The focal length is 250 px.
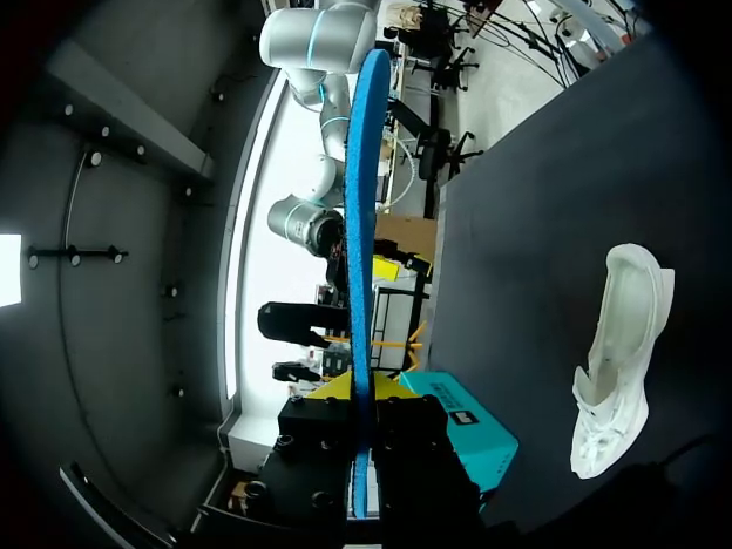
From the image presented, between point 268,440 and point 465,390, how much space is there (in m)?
3.398

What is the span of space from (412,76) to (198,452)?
6.834 meters

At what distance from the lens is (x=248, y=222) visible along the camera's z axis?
3.056 metres

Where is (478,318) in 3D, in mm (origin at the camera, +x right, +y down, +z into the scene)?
(296, 115, 601)

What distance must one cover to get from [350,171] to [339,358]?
9.563ft

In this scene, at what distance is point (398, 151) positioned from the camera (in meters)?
2.684

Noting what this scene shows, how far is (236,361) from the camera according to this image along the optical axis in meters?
3.100

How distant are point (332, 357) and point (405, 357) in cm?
112.6

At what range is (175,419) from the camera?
226.9 cm

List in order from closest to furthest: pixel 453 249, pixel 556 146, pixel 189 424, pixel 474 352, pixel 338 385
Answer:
1. pixel 338 385
2. pixel 556 146
3. pixel 474 352
4. pixel 453 249
5. pixel 189 424

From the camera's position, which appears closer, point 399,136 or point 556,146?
point 556,146

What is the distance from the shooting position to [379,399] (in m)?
0.086

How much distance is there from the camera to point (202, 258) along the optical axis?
270.8cm

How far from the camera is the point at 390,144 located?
2.786 m

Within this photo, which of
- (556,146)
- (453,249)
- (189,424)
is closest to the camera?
(556,146)

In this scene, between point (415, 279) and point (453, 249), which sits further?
point (415, 279)

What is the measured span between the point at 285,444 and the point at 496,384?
1.784 ft

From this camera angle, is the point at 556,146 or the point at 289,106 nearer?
the point at 556,146

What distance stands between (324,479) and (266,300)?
3.382 meters

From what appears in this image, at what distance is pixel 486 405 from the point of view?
473mm

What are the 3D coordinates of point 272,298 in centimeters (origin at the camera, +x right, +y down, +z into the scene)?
(-124.9, 32.0, 315.1)

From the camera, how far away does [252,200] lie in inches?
120.08

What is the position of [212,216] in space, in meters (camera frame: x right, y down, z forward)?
(-1.980, -0.761, 2.711)
